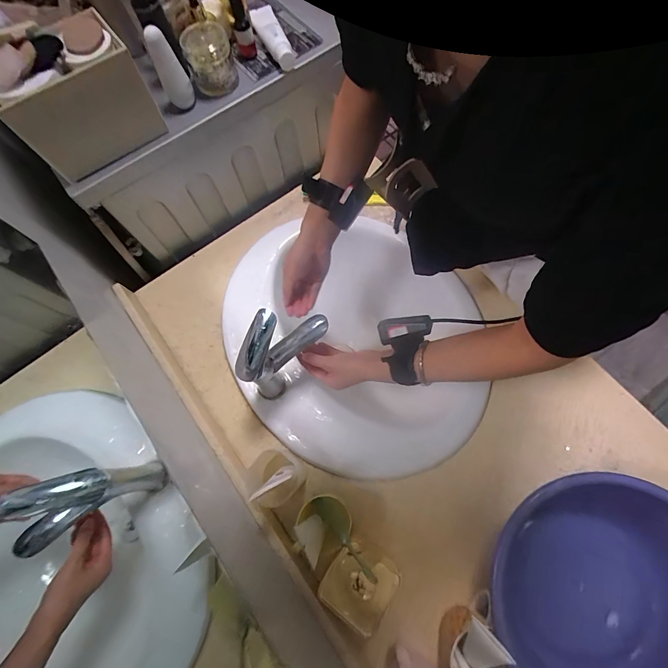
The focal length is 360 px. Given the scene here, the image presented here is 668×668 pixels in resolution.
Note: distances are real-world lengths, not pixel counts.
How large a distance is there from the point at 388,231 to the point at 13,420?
0.837m

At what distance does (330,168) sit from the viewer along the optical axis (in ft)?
1.647

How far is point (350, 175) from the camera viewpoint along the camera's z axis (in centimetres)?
50.1

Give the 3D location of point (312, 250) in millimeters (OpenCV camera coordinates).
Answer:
(-33, -126, 532)

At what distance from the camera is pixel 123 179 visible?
22.34 inches

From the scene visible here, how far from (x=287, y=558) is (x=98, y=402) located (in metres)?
0.477

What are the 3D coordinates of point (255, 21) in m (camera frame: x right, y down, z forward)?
(-0.135, -0.535, 0.610)

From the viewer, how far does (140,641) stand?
22.60 inches

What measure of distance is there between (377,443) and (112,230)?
644 mm

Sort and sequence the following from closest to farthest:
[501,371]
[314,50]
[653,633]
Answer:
[501,371] → [653,633] → [314,50]

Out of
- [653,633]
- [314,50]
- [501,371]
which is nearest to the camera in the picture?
[501,371]

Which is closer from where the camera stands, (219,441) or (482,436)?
(219,441)

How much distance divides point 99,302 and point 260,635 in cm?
60.9

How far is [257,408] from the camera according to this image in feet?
2.125

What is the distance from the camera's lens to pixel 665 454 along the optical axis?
609 mm

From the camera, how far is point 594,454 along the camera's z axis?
0.593 metres

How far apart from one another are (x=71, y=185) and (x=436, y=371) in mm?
611

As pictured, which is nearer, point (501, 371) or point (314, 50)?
point (501, 371)

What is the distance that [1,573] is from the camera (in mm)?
631

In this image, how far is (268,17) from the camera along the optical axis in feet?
2.028

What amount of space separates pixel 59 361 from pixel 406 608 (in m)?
0.776

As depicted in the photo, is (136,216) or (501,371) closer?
(501,371)

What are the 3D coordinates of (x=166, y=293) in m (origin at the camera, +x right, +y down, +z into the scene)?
(-0.348, -0.084, 0.737)
